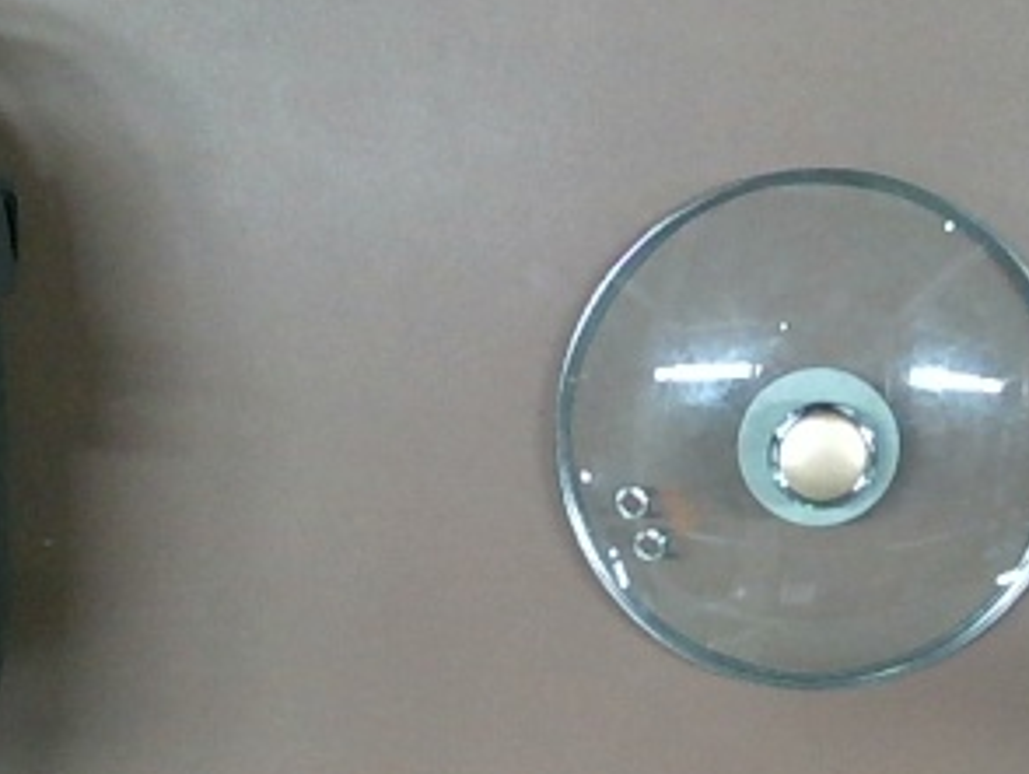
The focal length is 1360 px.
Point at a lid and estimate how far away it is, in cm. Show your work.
Position in the image: (820, 401)
Opposite edges: (819, 169), (819, 684)
Apparent size = 684 - 169 = 515 px
Actual size ≈ 24.0 cm
Distance = focal length × actual size / apparent size = 1360 × 24.0 / 515 = 63.4 cm
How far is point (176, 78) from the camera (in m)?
0.61
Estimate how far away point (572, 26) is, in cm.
60.4
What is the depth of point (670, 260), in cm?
62.0
